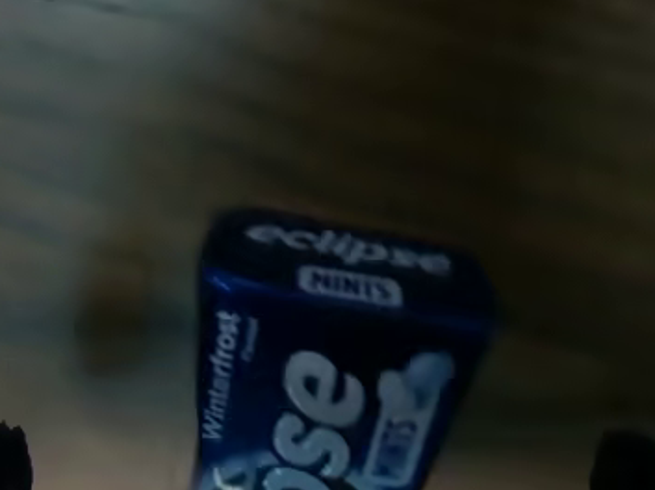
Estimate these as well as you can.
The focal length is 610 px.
Tell me how far the end effector's fingertips are from the blue pack located at (x=331, y=405). In centimetres, please. Roughly is fine.
=> Straight-line range from the fingertips to the blue pack located at (x=331, y=405): 2cm.
